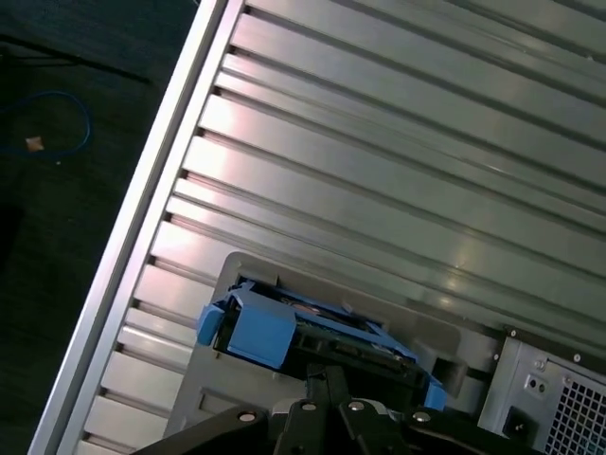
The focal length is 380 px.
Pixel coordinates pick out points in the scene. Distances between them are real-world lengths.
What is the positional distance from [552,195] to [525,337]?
0.135 m

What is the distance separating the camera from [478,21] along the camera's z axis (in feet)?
1.122

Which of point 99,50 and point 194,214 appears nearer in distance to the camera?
point 194,214

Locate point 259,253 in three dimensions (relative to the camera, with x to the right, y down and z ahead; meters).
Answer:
(-0.038, 0.019, 0.327)

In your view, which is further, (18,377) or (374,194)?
(18,377)

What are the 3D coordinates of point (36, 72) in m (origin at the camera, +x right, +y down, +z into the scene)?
(-0.807, -0.481, 1.120)

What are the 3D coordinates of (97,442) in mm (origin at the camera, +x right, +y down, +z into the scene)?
(-176, 180, 316)

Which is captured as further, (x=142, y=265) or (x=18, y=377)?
(x=18, y=377)

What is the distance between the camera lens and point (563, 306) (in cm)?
34.0

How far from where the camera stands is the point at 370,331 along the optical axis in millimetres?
266

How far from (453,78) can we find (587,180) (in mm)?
158

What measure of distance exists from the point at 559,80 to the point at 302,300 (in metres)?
0.312

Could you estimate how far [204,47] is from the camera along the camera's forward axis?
1.095ft

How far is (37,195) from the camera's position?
1113 mm

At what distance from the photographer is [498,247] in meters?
0.339

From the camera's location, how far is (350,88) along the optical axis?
33.5 centimetres

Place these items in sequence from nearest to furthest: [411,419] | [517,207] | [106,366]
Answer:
[411,419]
[106,366]
[517,207]

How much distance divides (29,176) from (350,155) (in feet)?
3.829

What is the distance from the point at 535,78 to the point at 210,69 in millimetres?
297

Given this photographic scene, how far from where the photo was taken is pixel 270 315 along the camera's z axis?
0.559 feet

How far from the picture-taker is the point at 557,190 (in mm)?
343

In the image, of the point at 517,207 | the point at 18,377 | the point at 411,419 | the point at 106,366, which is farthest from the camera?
the point at 18,377

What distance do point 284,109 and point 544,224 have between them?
26.0cm
